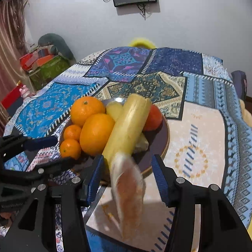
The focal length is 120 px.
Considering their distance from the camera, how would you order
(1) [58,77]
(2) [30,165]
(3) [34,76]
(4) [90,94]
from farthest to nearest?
(3) [34,76]
(1) [58,77]
(4) [90,94]
(2) [30,165]

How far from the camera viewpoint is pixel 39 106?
11.92 inches

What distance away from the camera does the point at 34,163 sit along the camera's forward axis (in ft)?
0.615

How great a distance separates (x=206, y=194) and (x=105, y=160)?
10.4cm

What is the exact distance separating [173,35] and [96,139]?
47.43 inches

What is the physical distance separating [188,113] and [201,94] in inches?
4.10

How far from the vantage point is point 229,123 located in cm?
16.9

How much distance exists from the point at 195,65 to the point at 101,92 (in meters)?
0.326

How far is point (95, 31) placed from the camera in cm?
98.6

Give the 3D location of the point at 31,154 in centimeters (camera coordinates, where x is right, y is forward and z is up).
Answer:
(-22.5, 21.4, -6.6)

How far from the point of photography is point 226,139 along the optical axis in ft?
0.511

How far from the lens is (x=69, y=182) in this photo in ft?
0.233

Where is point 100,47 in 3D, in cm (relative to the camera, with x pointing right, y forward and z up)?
(-29.9, 113.9, 89.4)

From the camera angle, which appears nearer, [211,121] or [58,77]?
[211,121]

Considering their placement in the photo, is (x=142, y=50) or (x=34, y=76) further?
(x=34, y=76)

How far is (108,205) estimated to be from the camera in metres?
0.134

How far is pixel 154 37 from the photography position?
2.978 feet

